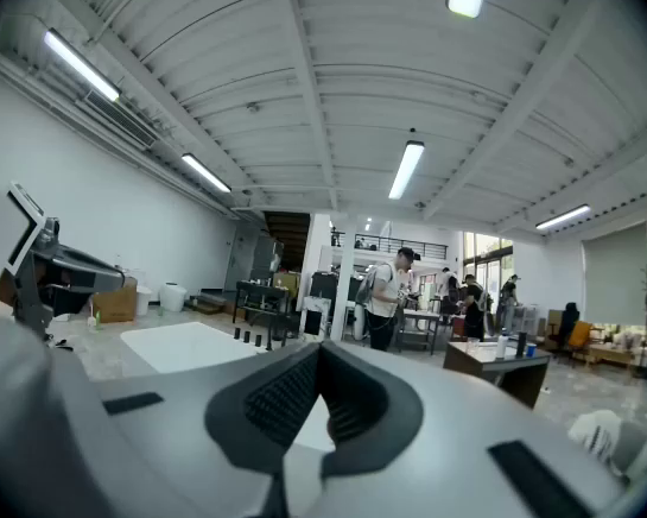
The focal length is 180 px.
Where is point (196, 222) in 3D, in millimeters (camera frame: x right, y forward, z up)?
(-2941, 3589, 812)

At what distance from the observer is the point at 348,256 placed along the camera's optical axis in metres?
3.445

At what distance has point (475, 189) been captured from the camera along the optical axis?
216.5cm

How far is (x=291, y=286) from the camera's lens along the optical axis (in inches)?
140.44

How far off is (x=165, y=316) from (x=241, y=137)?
3139 millimetres

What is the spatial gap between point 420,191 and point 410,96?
1.783 meters

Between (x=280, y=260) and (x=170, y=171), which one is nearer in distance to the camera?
(x=170, y=171)

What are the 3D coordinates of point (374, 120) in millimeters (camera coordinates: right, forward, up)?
(522, 1499, 1406)

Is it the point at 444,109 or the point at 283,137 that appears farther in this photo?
the point at 283,137

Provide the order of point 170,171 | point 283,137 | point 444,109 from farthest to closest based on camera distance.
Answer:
point 170,171 > point 283,137 > point 444,109

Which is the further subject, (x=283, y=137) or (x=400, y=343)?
(x=400, y=343)

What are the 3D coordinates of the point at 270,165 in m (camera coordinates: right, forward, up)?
(-0.864, 2.604, 1.494)

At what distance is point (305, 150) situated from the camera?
84.28 inches

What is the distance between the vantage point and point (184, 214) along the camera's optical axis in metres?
3.243

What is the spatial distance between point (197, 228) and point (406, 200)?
14.925ft

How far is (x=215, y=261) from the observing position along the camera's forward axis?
4.342 m

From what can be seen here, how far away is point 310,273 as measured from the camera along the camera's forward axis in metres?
4.066

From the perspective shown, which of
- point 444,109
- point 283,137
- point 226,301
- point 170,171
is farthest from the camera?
point 226,301

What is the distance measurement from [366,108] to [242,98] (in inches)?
49.44

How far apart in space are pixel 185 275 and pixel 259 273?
5.709ft

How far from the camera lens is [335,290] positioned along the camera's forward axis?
11.512ft

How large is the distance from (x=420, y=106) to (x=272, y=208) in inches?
126.79

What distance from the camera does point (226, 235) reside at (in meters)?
4.597
